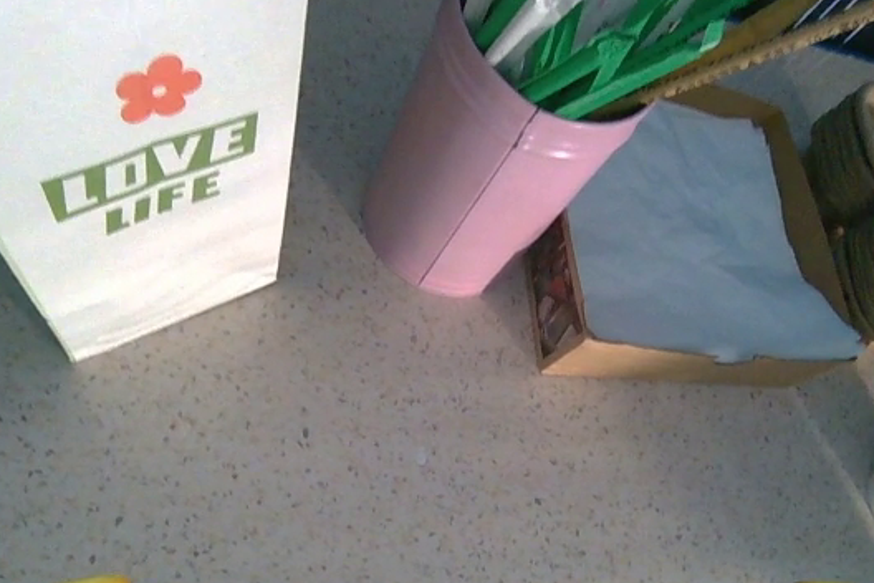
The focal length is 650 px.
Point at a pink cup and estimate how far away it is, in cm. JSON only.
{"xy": [479, 168], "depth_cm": 29.0}
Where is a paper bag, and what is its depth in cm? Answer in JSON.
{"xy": [108, 121], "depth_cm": 18.9}
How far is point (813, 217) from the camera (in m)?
0.467
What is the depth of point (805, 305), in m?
0.439
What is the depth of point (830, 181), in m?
0.500
